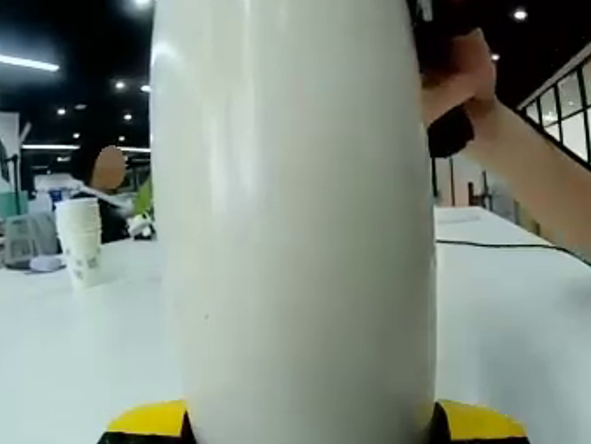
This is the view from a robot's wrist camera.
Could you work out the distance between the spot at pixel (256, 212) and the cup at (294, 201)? about 0.7 centimetres
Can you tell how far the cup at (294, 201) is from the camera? about 6.6 centimetres
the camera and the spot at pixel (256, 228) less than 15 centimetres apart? yes
